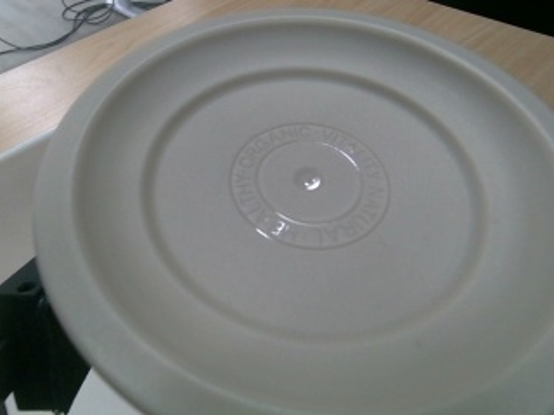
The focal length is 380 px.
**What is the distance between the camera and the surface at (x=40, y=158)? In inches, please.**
5.0

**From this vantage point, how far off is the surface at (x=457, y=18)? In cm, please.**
37.6

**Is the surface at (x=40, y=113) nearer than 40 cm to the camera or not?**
Yes

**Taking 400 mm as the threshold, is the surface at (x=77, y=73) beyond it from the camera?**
No

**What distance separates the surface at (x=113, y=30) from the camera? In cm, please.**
36.3

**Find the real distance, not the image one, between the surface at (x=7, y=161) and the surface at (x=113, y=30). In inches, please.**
11.8

